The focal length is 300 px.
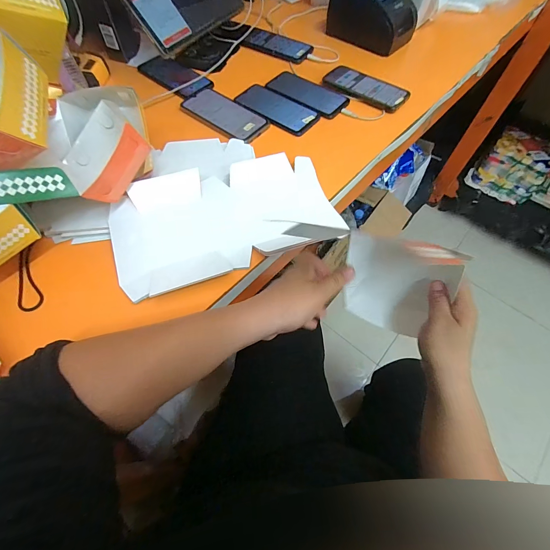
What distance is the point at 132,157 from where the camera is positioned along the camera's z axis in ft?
1.249

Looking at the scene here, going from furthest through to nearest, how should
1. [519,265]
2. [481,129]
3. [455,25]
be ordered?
[519,265], [481,129], [455,25]

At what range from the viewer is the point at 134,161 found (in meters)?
0.386

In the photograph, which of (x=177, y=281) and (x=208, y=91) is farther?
(x=208, y=91)

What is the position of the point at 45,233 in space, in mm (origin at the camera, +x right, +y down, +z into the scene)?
(-322, -59, 419)

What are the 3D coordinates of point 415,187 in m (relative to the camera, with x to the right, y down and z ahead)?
(0.588, -0.365, 1.245)

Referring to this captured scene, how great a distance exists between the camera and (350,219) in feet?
3.036

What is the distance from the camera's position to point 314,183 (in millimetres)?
476

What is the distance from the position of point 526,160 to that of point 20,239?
1714 millimetres

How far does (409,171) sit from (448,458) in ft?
3.394

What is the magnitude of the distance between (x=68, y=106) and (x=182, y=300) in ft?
1.030

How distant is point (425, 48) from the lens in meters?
0.746

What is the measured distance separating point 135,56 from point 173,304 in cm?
61.4

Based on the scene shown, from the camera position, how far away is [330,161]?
0.525 meters

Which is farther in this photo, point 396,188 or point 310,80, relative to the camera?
point 396,188

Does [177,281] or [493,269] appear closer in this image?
[177,281]

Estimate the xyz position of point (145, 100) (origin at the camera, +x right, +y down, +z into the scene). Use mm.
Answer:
(-253, -339, 580)

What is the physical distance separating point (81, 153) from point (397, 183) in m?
1.042

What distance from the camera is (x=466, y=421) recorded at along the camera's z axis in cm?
32.3

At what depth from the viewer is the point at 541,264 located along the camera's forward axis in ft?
4.279

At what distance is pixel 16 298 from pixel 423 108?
732mm

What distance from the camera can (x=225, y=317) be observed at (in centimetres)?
28.1

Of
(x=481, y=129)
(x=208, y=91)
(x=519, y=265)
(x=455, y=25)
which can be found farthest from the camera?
(x=519, y=265)
